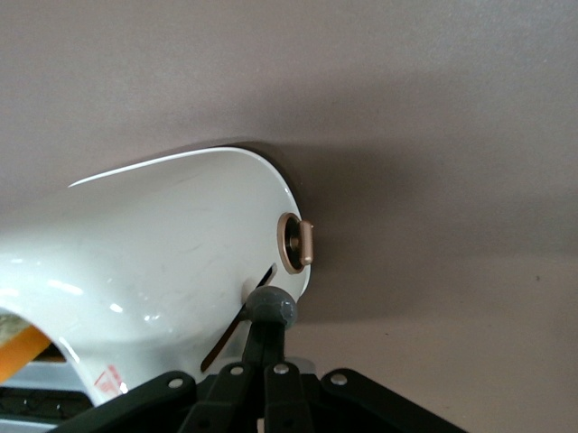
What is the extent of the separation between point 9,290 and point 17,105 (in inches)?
9.98

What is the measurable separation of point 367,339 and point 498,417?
0.404ft

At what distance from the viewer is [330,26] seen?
0.680ft

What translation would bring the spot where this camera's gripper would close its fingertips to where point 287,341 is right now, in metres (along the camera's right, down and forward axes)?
(0.005, 0.061, 0.163)

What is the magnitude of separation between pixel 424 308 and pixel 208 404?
21.5cm

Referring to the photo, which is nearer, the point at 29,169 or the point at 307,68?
the point at 307,68

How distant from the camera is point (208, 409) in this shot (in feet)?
0.275

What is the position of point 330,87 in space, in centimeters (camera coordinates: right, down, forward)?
(2.4, -8.3, 22.1)

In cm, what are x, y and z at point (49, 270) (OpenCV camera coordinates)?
(-8.9, 1.9, 12.6)

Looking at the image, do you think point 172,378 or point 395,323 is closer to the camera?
point 172,378

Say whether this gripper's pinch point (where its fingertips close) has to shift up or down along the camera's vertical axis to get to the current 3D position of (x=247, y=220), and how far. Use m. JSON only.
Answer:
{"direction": "up", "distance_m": 0.051}

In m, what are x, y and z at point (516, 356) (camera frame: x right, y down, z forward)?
(0.166, 0.104, 0.256)

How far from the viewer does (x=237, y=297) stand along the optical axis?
0.159 metres

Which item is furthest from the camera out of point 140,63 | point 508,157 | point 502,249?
point 140,63

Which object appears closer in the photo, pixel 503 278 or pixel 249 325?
pixel 249 325

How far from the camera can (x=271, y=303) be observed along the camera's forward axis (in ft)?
0.504

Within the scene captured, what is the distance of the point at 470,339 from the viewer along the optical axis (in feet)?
0.859

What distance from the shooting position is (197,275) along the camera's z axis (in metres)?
0.142

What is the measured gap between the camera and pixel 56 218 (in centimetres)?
14.3

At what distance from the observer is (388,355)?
11.43 inches

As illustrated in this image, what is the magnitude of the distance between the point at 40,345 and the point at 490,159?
0.848ft

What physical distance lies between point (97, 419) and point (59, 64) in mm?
288

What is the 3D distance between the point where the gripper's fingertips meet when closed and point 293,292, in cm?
7.2

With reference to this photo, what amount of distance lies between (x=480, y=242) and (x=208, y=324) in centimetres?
18.6

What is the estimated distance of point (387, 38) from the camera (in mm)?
201

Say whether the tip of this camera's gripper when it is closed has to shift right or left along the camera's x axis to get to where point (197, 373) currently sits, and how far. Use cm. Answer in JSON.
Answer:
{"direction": "left", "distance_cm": 2.7}

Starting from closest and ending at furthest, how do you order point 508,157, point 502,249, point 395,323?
point 508,157 → point 502,249 → point 395,323
